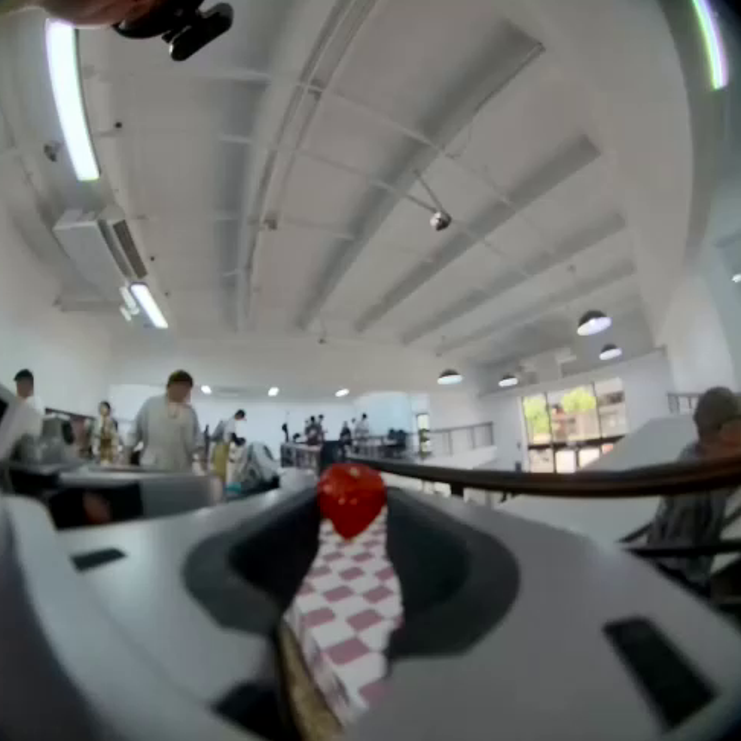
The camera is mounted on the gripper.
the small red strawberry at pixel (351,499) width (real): 3.3 cm.
